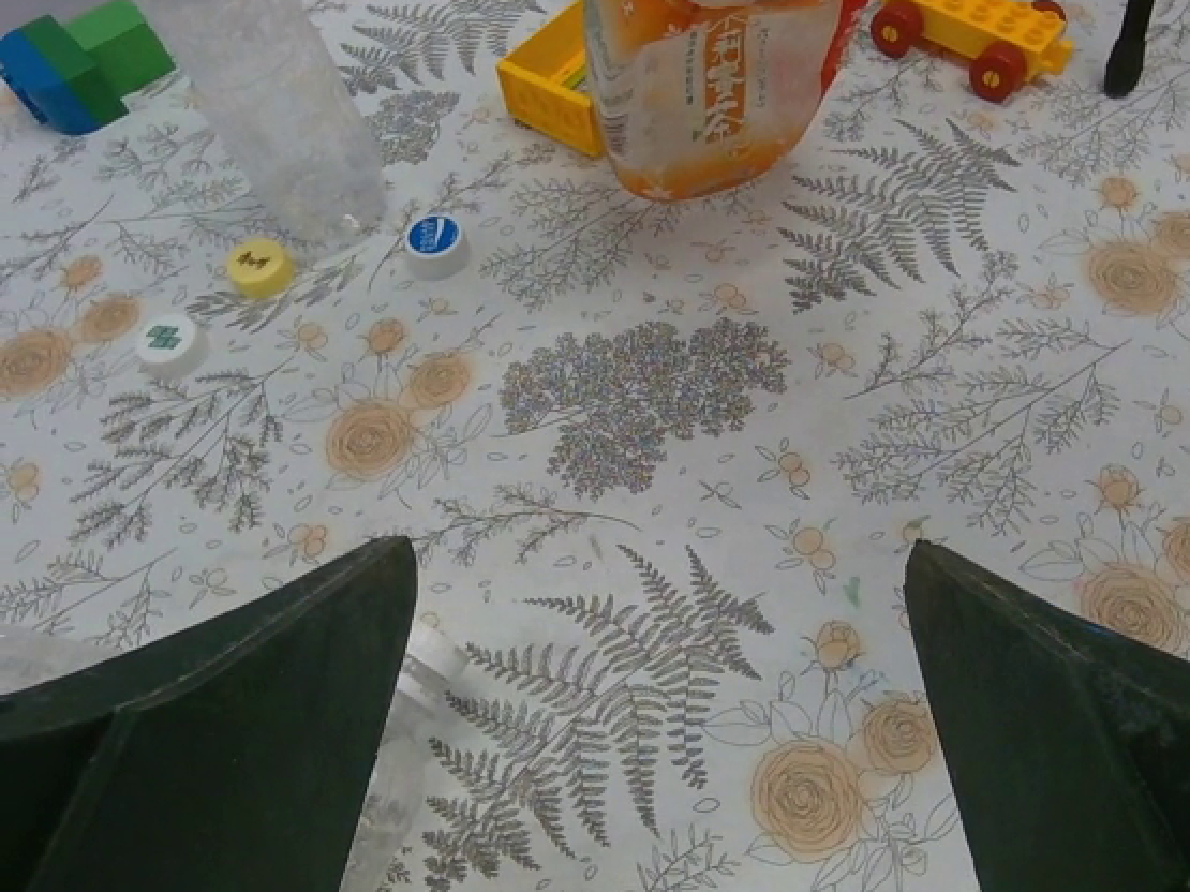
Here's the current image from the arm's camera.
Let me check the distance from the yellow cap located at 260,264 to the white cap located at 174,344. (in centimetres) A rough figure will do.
Best guess: 6 cm.

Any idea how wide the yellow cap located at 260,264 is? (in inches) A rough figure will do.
It's about 1 in across.

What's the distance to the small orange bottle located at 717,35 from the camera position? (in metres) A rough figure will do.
I'd say 0.33 m.

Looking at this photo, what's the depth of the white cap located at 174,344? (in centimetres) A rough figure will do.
39 cm or so.

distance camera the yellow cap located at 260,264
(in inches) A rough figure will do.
About 16 in from the camera.

